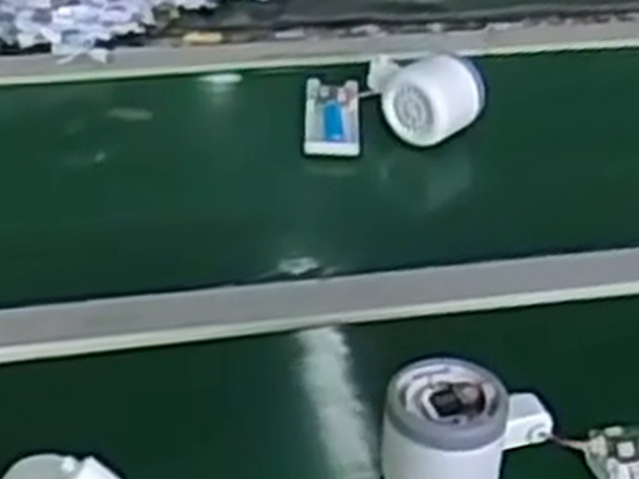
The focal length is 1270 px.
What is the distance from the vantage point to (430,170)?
3.030ft

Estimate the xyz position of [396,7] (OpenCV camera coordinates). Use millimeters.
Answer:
(70, -213, 1167)

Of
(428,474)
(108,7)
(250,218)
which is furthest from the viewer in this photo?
(108,7)

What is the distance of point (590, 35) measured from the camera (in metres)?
1.10

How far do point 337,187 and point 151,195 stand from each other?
0.14 meters

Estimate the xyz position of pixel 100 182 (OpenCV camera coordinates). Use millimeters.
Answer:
(-155, -40, 898)

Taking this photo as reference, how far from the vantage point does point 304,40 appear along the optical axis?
105.8cm

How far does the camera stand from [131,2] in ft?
3.50

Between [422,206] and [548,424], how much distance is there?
0.34m

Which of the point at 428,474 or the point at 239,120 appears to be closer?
the point at 428,474

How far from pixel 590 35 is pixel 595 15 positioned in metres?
0.03

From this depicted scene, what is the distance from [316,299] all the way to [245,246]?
13.8 centimetres

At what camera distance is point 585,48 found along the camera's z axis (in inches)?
43.16

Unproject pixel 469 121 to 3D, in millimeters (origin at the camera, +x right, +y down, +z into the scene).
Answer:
(107, -83, 903)

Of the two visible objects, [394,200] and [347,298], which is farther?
[394,200]

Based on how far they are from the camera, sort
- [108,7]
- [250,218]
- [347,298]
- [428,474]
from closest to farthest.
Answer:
[428,474], [347,298], [250,218], [108,7]

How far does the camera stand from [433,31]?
1.11 m

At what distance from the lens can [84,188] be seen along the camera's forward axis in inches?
35.43

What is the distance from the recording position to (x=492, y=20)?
1.11 m

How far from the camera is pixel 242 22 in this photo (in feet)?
3.71

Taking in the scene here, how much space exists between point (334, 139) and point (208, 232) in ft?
0.37

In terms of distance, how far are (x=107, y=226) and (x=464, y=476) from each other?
37.6 cm

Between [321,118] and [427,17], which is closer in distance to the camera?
[321,118]
